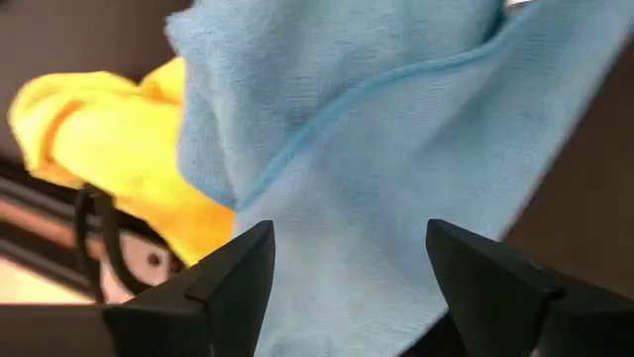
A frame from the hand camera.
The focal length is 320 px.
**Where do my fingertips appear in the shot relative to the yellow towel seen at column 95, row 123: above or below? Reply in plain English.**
The fingertips appear below the yellow towel seen at column 95, row 123 in the shot.

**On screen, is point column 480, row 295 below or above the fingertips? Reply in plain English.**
Point column 480, row 295 appears below the fingertips in the frame.

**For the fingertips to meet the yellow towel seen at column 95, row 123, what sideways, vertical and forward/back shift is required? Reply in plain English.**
The arm brings its fingertips to the yellow towel seen at column 95, row 123 by translating the gripper 117 mm left, 30 mm up and 55 mm forward.

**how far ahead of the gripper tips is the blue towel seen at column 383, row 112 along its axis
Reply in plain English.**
Along the gripper's pointing direction, the blue towel seen at column 383, row 112 lies ahead of the fingertips by 40 mm.

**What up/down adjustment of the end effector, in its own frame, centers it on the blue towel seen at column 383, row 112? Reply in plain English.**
In the end effector's frame, the blue towel seen at column 383, row 112's up/down displacement from the approach line is 37 mm up.

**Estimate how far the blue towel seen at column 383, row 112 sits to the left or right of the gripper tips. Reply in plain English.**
For the fingers to line up with the blue towel seen at column 383, row 112, the hand should shift 17 mm right.

